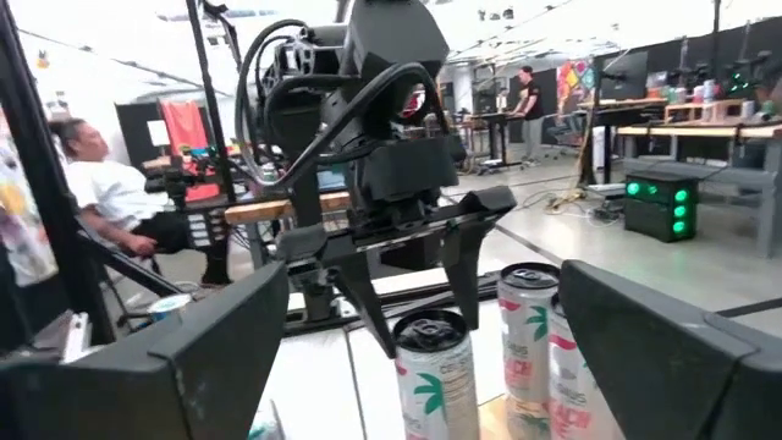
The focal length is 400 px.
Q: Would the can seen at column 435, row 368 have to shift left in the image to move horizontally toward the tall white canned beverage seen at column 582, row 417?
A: no
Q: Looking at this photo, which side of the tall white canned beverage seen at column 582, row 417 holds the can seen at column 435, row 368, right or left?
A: left
